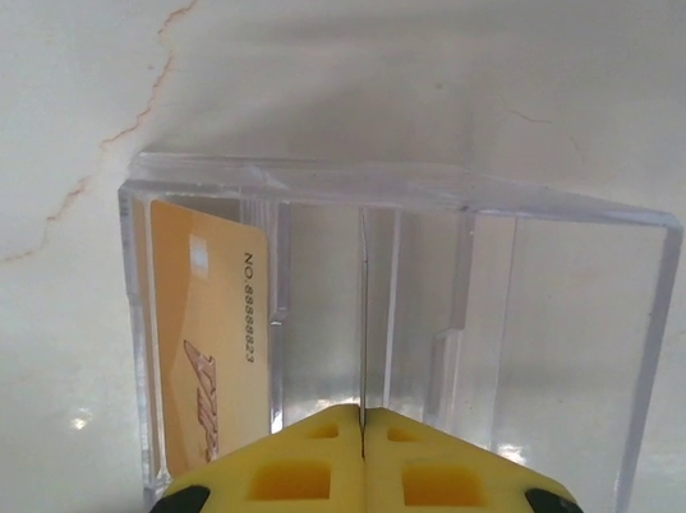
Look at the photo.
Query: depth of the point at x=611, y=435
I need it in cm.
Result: It's about 15.6 cm away.
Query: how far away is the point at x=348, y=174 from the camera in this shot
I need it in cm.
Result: The camera is 14.0 cm from the point at x=348, y=174.
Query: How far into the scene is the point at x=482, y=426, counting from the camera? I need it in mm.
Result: The point at x=482, y=426 sits about 157 mm away.
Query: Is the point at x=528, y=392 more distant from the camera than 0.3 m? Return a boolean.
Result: False
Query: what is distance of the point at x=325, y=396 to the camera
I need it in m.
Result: Depth: 0.155 m.
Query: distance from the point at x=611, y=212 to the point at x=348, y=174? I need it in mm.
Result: Looks like 76 mm.
